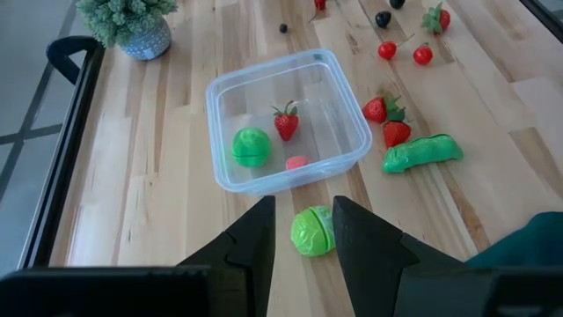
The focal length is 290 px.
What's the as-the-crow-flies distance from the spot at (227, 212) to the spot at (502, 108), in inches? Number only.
14.9

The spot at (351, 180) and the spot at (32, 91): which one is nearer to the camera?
spot at (351, 180)

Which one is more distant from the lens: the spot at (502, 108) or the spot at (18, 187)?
spot at (18, 187)

